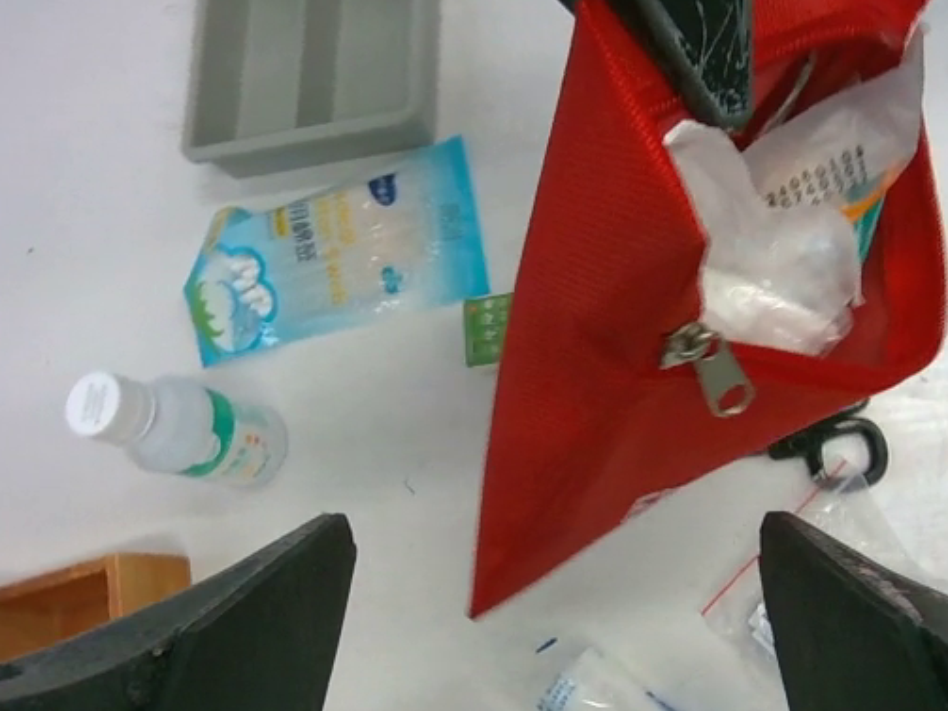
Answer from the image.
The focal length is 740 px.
> What is the remaining forward travel for the fingers to reach the white bottle @ <172, 425> (cm)? Digits only.
12.9
> remaining TCP advance to the blue-green packet @ <353, 255> (cm)? Digits only.
24.0
> tool tip to the red pouch @ <600, 430>, distance please
Answer in cm. Digits only.
2.3
> Distance, please: fingertips to the grey divided tray @ <311, 72>. Answer in cm. Digits only.
36.3
